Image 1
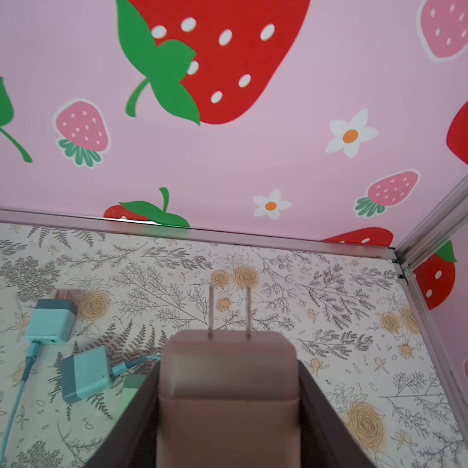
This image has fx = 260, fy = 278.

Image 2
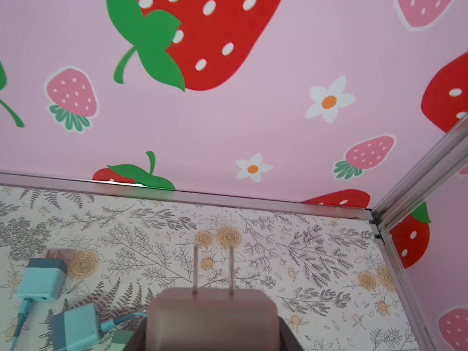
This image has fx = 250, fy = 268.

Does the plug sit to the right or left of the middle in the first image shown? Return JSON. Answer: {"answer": "left"}
